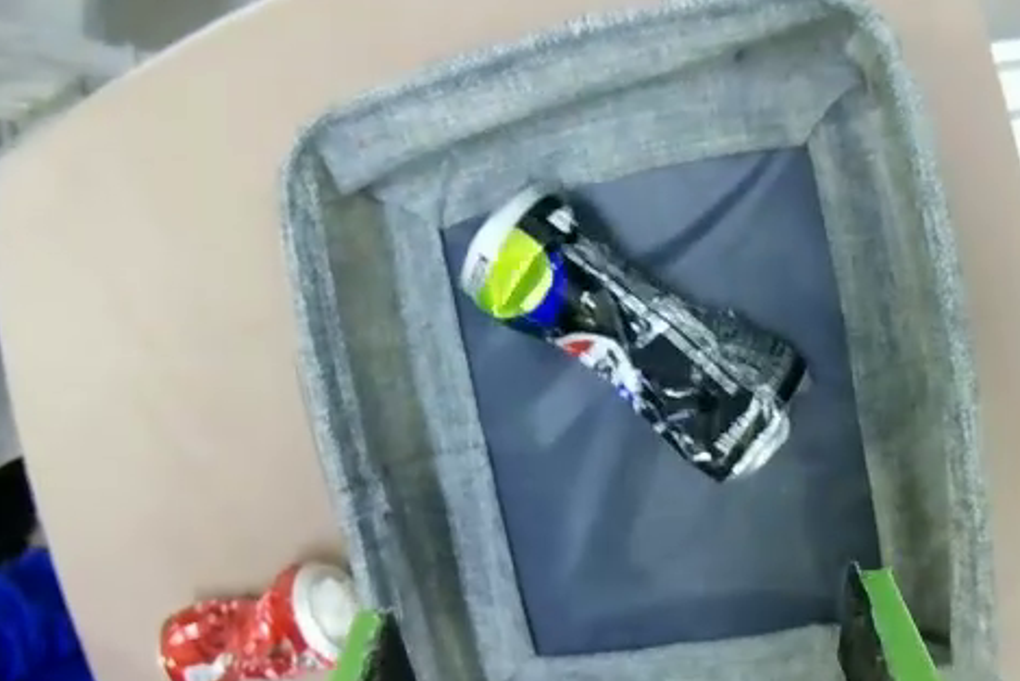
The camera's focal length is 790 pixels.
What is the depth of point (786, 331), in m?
0.31
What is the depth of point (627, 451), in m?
0.33
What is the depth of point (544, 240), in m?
0.28
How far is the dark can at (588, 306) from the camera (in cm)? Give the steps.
Real size ≈ 13.2 cm
Edge pixels: (475, 235), (787, 433)
Size in pixels = √((787 − 475)² + (433 − 235)²) = 370 px
Depth = focal length × real size ÷ size in pixels = 790 × 13.2 ÷ 370 = 28.2 cm
